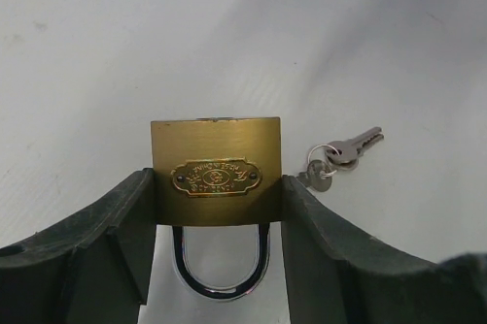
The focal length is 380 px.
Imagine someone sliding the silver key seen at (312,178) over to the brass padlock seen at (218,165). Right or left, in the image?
left

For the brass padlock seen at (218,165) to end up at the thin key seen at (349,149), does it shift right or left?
right

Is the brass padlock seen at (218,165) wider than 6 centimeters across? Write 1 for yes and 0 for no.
0

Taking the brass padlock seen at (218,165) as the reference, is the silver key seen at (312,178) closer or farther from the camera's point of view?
farther

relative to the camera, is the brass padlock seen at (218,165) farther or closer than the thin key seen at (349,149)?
closer

